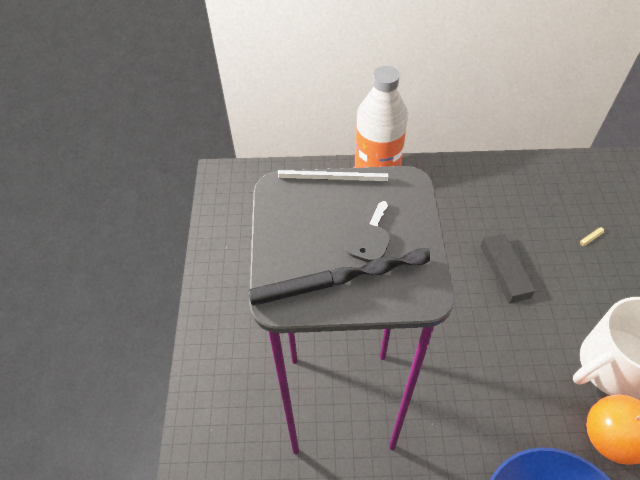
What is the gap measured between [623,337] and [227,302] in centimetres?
47.0

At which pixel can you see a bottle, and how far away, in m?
(381, 122), 0.684 m

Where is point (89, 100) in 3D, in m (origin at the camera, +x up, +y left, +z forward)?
(0.501, 0.828, 2.077)

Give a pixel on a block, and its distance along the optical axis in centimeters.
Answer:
(507, 268), 71.1 centimeters

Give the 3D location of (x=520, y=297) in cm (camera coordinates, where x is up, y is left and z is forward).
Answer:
(-6.9, -24.2, 69.7)

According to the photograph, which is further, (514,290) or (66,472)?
(66,472)

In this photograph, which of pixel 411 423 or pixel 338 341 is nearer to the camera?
pixel 411 423

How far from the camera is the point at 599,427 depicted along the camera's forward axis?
57.2cm

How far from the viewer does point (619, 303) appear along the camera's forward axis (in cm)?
61.6

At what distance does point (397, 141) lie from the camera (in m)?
0.711

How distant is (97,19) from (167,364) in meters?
1.582

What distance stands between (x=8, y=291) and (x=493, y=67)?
1.398 meters

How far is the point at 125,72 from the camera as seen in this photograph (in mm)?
2163

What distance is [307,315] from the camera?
349 millimetres

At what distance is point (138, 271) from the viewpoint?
1.657 metres

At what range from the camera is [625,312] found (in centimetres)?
64.2

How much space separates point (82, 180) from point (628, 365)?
5.573ft

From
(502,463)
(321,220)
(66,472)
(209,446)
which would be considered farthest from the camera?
(66,472)

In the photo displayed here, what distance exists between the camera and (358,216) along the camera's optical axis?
1.284 feet
